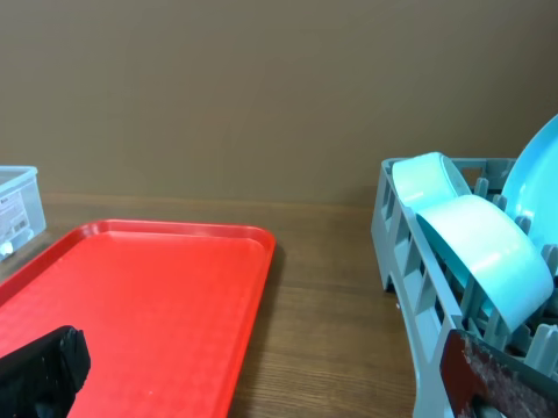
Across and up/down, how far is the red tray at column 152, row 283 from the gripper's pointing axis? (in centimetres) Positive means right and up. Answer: [-12.9, -19.2]
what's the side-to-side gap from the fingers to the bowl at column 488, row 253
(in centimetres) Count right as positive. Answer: 16.0
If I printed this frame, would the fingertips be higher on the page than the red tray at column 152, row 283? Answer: no
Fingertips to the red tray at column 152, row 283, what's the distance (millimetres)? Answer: 372
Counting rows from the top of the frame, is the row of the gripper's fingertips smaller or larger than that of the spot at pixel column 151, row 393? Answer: smaller
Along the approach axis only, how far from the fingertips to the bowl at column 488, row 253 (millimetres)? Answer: 157
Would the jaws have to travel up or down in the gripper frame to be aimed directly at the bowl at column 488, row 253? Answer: down
